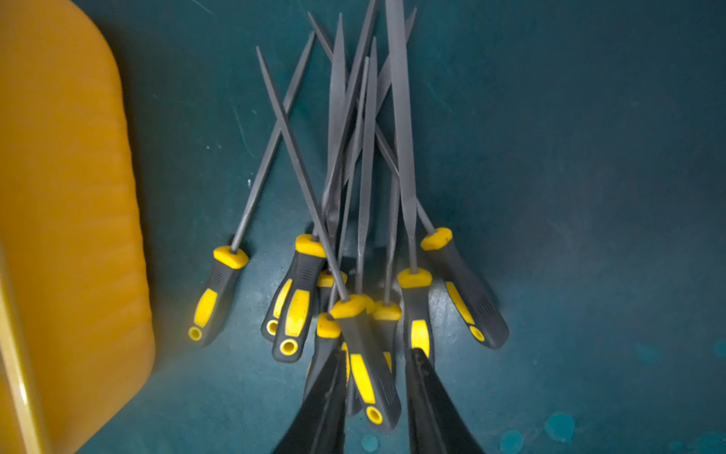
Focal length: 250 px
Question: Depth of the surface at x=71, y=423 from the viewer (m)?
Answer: 0.118m

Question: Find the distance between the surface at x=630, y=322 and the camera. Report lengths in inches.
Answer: 5.3in

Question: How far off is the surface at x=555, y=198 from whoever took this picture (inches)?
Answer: 5.1in

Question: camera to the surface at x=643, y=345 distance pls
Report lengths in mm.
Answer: 137mm

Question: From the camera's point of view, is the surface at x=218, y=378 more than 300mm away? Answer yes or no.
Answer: No

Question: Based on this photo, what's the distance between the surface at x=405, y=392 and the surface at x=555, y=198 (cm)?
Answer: 13.3cm

